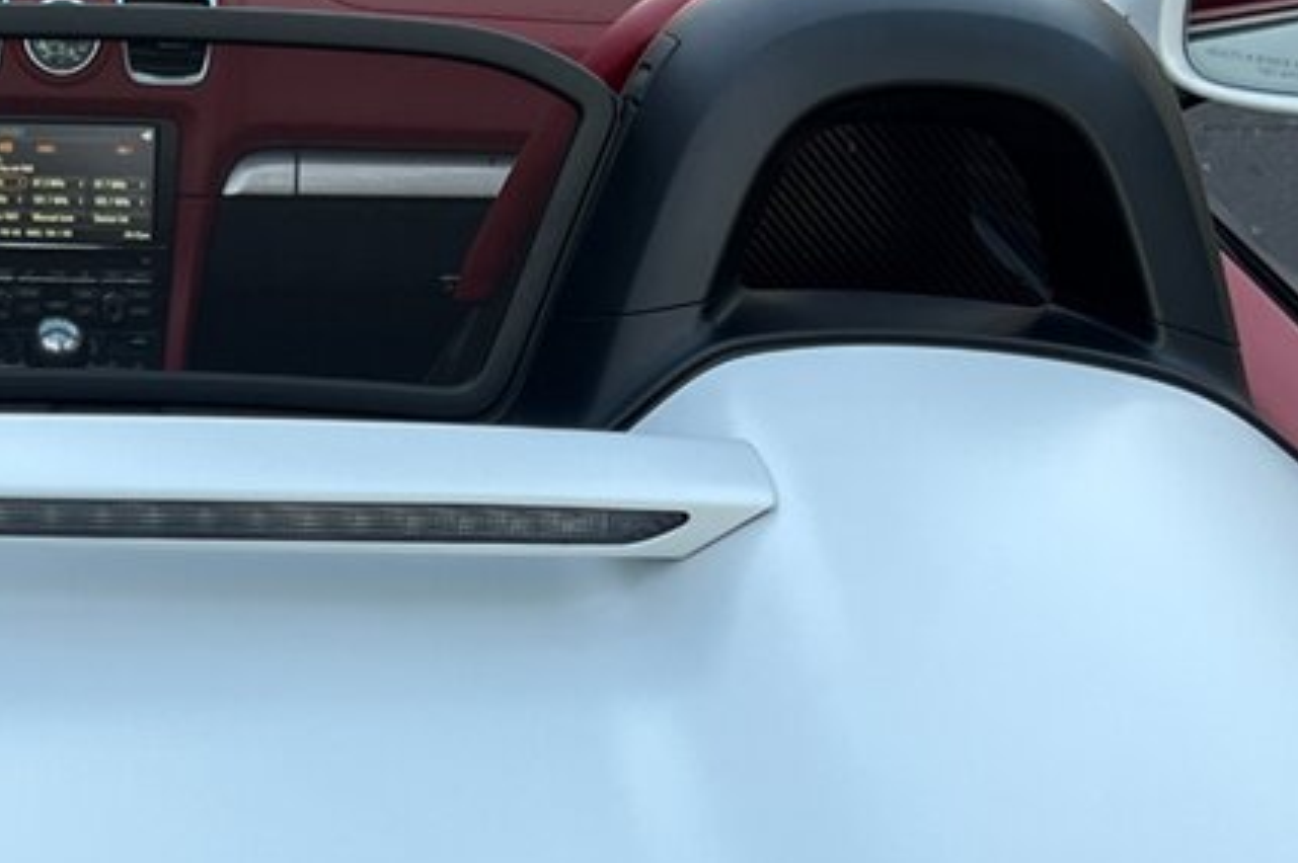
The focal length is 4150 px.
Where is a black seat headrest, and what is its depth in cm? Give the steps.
Position in the image: (895, 183)
Opposite edges: (591, 205), (1190, 159)
Size in pixels = √((1190 − 591)² + (205 − 159)²) = 601 px
Real size ≈ 29.4 cm
Depth = focal length × real size / size in pixels = 4150 × 29.4 / 601 = 203.0 cm
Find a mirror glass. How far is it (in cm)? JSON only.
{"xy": [1287, 28], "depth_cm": 250.5}
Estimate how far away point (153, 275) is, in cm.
214.4
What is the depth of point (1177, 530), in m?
1.895
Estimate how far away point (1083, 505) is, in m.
1.901
